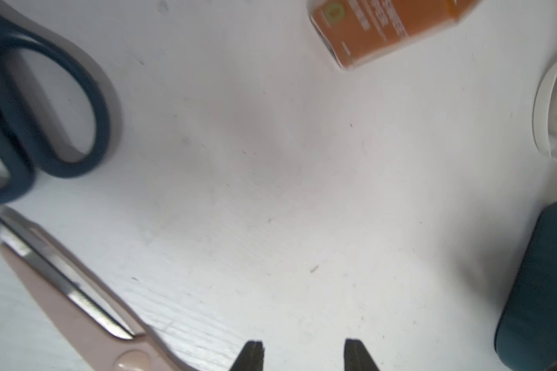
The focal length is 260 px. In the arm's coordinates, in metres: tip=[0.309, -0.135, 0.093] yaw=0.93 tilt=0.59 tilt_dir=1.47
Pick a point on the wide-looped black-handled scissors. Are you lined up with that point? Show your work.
Wide-looped black-handled scissors: pixel (10, 125)
Going straight down, the gripper lands at: (239, 266)
Error right in the image ≈ -0.090 m
Error up in the image ≈ 0.077 m
Image right, in the arm's axes = (cos(yaw), sin(yaw)) = (cos(0.93), sin(0.93)) = (0.598, 0.802)
Image up, in the arm's axes = (-sin(yaw), cos(yaw)) = (-0.802, 0.598)
Move = error right × image right + error up × image up = -0.090 × (0.598, 0.802) + 0.077 × (-0.802, 0.598) = (-0.116, -0.026) m
Target = tip + move = (0.309, -0.135) + (-0.116, -0.026) = (0.193, -0.161) m
Length of the move = √((-0.116)² + (-0.026)²) = 0.119 m
Lined up (within 0.02 m)? 0.119 ≥ 0.02, so no
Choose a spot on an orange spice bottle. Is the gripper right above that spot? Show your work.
Orange spice bottle: pixel (380, 10)
Going straight down, the gripper lands at: (239, 266)
Error right in the image ≈ 0.060 m
Error up in the image ≈ 0.129 m
Image right, in the arm's axes = (cos(yaw), sin(yaw)) = (cos(0.93), sin(0.93)) = (0.598, 0.802)
Image up, in the arm's axes = (-sin(yaw), cos(yaw)) = (-0.802, 0.598)
Move = error right × image right + error up × image up = 0.060 × (0.598, 0.802) + 0.129 × (-0.802, 0.598) = (-0.068, 0.125) m
Target = tip + move = (0.309, -0.135) + (-0.068, 0.125) = (0.241, -0.010) m
Length of the move = √((-0.068)² + 0.125²) = 0.142 m
Lined up (within 0.02 m)? 0.142 ≥ 0.02, so no
